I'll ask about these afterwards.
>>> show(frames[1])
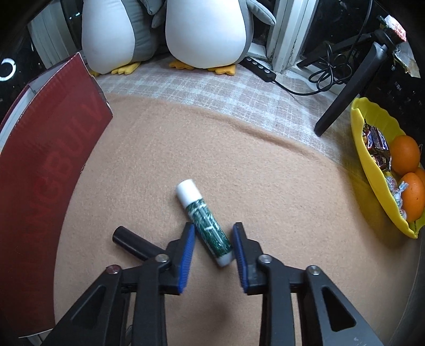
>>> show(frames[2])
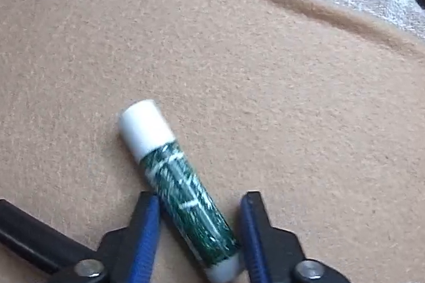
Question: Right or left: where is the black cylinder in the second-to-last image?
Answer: left

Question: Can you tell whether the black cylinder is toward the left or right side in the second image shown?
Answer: left

